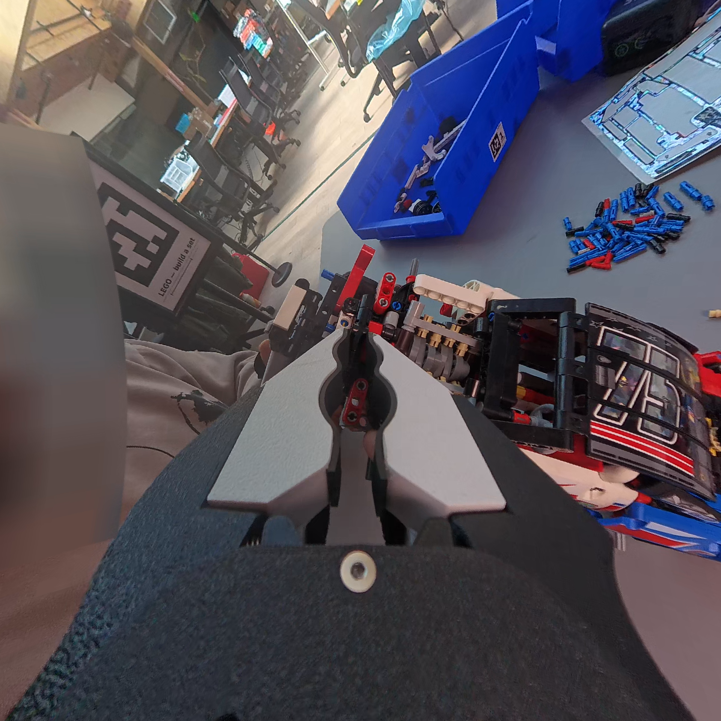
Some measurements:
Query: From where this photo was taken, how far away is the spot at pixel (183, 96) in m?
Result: 4.95 m
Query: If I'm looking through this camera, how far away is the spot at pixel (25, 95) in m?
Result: 4.03 m
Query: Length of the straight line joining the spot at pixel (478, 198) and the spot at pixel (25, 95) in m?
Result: 6.73 m
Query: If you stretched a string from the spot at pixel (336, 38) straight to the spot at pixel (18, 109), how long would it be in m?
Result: 4.81 m
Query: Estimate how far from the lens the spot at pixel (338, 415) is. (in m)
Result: 0.20 m
